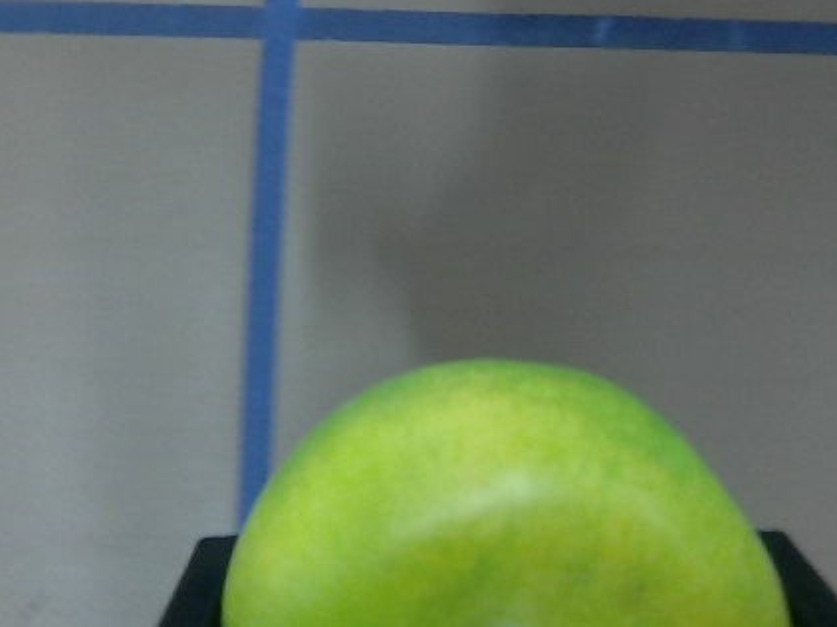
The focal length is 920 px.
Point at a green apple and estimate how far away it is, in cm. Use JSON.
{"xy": [496, 532], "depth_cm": 12.1}
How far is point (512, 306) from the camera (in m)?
0.283
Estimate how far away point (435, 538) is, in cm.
12.2
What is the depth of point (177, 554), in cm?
28.4
